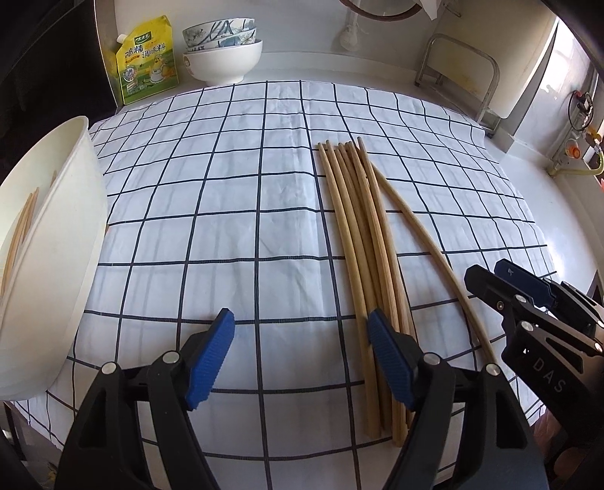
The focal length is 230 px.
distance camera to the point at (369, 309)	12.5 cm
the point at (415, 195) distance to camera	18.2 cm
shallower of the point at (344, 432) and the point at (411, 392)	the point at (411, 392)
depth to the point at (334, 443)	8.9 cm
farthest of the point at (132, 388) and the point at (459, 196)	the point at (459, 196)
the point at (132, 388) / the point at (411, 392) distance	10.0 cm
